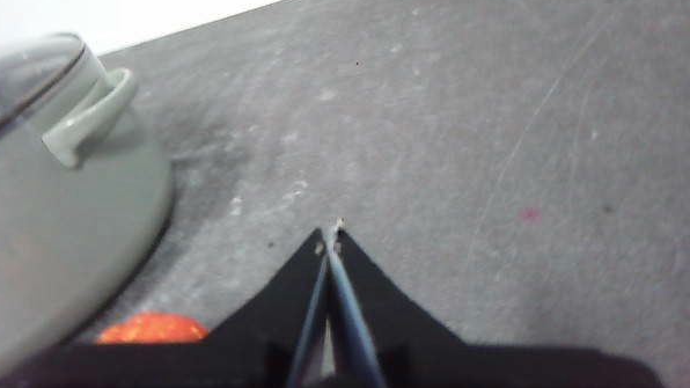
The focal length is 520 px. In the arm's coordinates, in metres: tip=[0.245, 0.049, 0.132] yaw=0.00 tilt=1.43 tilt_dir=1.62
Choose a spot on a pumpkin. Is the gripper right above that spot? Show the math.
Pumpkin: pixel (154, 329)
Spot straight below the gripper: below the picture
Error right in the picture ≈ -0.108 m
Error up in the picture ≈ 0.062 m
Picture right, in the arm's axes = (cos(yaw), sin(yaw)) = (cos(0.00), sin(0.00)) = (1.000, 0.000)
Picture up, in the arm's axes = (-sin(yaw), cos(yaw)) = (0.000, 1.000)
Move = error right × picture right + error up × picture up = -0.108 × (1.000, 0.000) + 0.062 × (0.000, 1.000) = (-0.108, 0.062) m
New position = tip + move = (0.245, 0.049) + (-0.108, 0.062) = (0.137, 0.111) m
Length of the move = √((-0.108)² + 0.062²) = 0.125 m
Lined up (within 0.02 m)? 0.125 ≥ 0.02, so no
